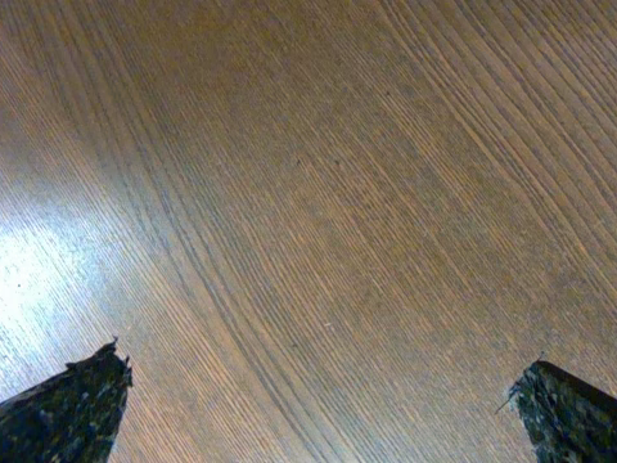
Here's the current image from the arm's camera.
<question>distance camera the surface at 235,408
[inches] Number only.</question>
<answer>9.1</answer>
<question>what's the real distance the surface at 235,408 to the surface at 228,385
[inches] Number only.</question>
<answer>0.5</answer>
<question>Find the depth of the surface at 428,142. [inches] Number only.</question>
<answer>8.0</answer>
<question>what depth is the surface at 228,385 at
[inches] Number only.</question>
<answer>9.1</answer>
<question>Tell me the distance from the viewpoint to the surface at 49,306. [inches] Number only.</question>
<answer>10.1</answer>
